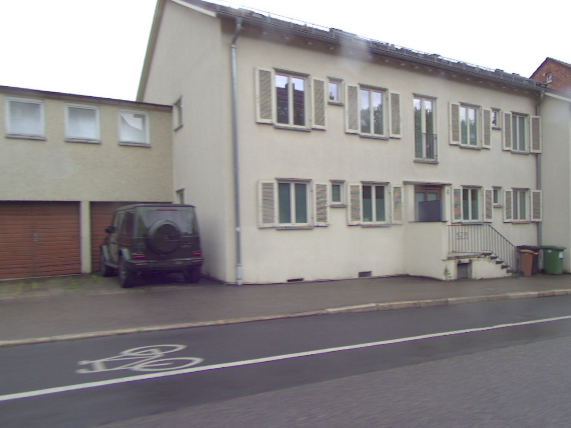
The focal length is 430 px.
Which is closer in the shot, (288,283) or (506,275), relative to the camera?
(288,283)

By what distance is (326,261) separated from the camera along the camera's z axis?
12361mm

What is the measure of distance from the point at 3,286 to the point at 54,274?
2.60m

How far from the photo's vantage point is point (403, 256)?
13931mm

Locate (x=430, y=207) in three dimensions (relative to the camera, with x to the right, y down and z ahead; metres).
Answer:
(4.46, -0.19, 13.37)

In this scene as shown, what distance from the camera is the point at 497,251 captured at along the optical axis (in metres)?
16.5

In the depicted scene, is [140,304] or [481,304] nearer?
[481,304]

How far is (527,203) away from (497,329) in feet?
16.4

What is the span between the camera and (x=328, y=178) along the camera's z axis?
12531mm

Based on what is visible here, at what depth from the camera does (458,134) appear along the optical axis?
610 inches

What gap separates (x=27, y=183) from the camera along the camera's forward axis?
12.4m

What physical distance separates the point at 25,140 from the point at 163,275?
19.4ft

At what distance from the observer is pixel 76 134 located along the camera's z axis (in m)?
13.2

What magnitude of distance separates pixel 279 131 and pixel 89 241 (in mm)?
7052

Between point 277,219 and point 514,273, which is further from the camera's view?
point 514,273

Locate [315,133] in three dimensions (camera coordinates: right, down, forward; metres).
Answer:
(0.86, -2.21, 12.30)

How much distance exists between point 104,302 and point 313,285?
618 centimetres

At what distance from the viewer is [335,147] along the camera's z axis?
12640 millimetres

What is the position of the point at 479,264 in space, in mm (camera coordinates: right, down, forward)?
(6201, 1563, 13828)

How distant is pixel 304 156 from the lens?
12.1 m

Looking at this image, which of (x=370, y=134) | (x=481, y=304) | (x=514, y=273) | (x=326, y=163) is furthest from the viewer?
(x=514, y=273)

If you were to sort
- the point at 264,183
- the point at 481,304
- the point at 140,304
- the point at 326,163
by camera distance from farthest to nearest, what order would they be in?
the point at 326,163 > the point at 264,183 > the point at 140,304 > the point at 481,304

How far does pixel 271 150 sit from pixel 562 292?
8427 mm
